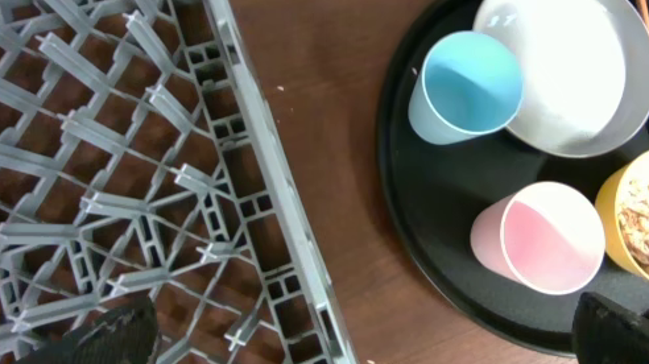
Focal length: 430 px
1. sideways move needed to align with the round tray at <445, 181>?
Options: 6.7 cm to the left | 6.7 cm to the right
6.7 cm to the right
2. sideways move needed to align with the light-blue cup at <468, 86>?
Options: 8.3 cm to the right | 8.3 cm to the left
8.3 cm to the right
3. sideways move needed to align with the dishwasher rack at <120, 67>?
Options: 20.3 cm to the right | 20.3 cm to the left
20.3 cm to the left
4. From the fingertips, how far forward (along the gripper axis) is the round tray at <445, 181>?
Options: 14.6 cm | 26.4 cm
26.4 cm
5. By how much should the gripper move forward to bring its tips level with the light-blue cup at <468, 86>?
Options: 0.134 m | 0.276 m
0.276 m
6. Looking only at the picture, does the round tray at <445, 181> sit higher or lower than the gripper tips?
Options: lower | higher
higher
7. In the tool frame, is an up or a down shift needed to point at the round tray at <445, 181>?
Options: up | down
down
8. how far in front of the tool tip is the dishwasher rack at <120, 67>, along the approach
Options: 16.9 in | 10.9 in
10.9 in
